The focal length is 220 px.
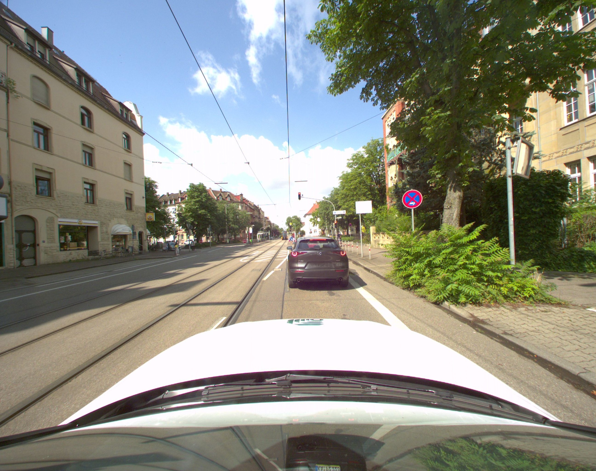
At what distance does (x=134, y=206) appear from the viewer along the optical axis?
26.5 metres

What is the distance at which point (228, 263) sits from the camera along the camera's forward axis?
13456 mm

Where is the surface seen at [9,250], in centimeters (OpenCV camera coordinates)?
(-1889, 103, 1441)

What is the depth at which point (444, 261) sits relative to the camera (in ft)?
17.6

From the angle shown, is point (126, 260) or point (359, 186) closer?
point (126, 260)

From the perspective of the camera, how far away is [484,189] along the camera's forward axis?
7989 millimetres

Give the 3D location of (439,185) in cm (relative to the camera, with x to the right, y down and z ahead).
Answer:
(391, -136, 635)

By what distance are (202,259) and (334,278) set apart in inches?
595

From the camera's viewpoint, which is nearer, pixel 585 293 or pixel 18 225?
pixel 585 293

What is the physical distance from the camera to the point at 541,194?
21.9 feet

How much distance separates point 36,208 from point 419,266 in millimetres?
24781

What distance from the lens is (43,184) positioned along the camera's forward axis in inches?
752

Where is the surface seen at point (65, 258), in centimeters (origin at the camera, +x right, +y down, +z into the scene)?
(-1920, 193, 1808)

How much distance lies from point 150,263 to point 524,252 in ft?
73.0

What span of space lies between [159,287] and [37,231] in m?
17.3

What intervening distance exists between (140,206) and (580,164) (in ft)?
122

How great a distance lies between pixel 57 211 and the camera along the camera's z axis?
17.6 metres

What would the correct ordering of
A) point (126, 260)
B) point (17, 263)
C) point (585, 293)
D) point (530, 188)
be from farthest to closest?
point (126, 260) → point (17, 263) → point (530, 188) → point (585, 293)

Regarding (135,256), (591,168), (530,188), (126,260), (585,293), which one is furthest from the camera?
(135,256)

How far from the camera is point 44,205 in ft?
54.9

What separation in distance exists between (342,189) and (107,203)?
101ft

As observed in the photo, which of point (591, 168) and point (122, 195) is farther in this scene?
point (122, 195)

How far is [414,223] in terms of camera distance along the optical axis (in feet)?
47.5
